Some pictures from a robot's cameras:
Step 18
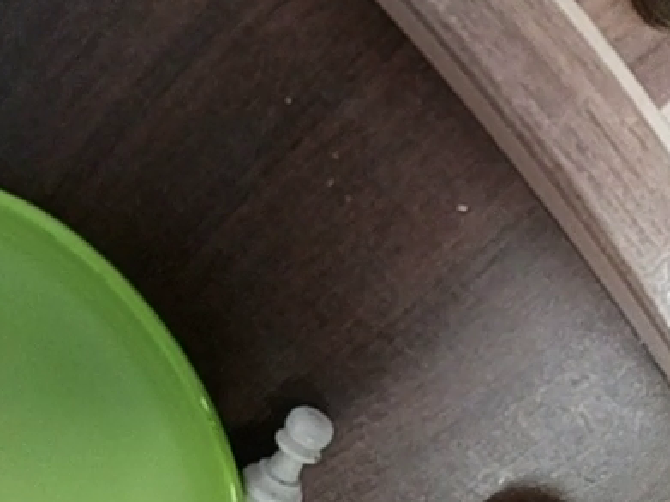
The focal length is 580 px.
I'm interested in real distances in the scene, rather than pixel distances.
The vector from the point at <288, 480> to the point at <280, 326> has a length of 3.8 centimetres.
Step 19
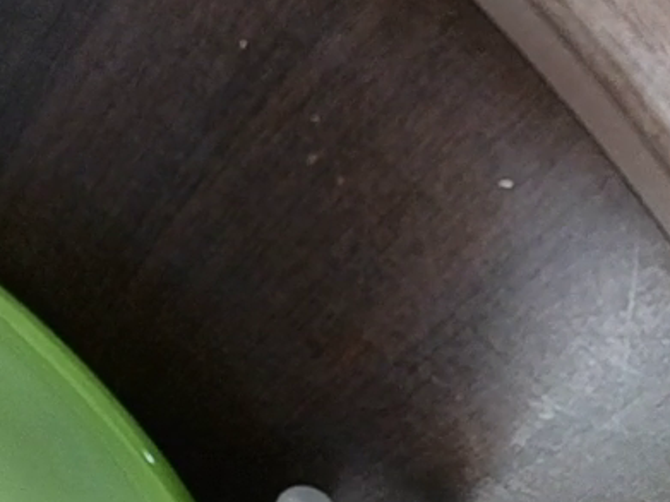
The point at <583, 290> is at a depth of 8.6 centimetres.
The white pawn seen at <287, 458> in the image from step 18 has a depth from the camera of 13.0 centimetres.
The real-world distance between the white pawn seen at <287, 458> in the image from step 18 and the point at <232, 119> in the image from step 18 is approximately 7.9 centimetres.
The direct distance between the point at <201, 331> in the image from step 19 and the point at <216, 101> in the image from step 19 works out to 3.8 centimetres.
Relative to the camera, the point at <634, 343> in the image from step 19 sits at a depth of 8.8 centimetres.
